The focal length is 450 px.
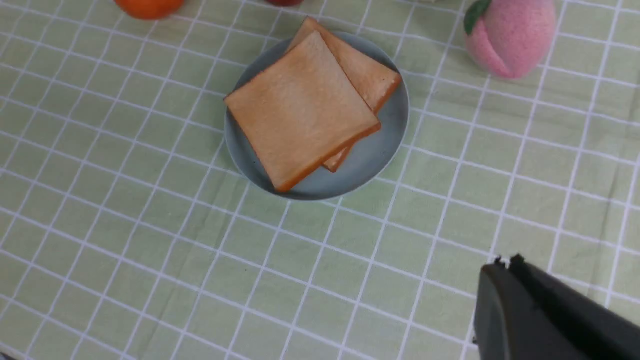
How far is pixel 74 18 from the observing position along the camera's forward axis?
1.885 ft

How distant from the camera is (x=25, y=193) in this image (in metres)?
0.512

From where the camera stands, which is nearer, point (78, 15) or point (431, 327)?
point (431, 327)

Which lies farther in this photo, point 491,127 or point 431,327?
point 491,127

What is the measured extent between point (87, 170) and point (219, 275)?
8.03 inches

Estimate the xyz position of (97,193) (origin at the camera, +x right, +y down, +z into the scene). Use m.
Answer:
(-0.251, 0.006, 0.492)

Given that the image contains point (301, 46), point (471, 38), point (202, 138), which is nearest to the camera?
point (471, 38)

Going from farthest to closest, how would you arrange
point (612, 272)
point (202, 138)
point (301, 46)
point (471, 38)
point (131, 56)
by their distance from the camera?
point (131, 56), point (202, 138), point (301, 46), point (471, 38), point (612, 272)

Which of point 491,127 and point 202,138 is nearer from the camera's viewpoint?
point 491,127

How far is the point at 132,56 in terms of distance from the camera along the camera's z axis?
0.537m

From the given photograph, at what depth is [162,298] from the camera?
441mm

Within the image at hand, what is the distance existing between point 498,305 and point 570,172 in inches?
14.01

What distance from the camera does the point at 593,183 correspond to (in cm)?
39.3

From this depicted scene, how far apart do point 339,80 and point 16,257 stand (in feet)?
1.290

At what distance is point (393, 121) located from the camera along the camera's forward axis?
439mm

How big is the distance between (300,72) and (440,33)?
0.151 metres

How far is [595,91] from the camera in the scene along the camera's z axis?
16.36 inches

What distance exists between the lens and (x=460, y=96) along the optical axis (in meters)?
0.440

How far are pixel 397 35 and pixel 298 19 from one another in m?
0.112

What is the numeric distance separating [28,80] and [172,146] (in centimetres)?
23.2

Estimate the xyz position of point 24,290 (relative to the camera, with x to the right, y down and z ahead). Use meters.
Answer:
(-0.319, 0.107, 0.475)

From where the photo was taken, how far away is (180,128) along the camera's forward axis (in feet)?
1.624

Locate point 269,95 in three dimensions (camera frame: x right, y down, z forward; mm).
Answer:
(-58, -89, 439)
